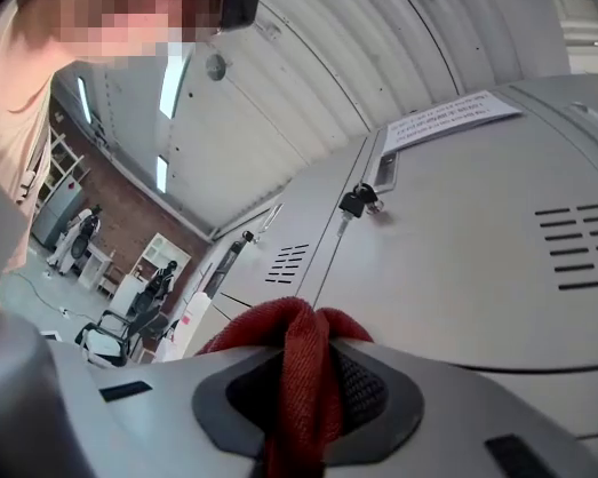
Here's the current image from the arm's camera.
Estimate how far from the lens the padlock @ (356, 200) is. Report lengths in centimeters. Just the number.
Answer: 15.1
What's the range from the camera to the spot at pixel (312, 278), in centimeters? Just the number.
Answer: 17.8
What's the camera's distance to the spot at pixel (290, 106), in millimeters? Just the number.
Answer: 1371
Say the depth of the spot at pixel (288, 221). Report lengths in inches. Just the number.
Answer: 13.2
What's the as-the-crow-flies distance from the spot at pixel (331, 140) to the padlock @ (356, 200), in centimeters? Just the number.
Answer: 163.7
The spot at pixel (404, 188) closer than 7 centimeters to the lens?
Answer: No
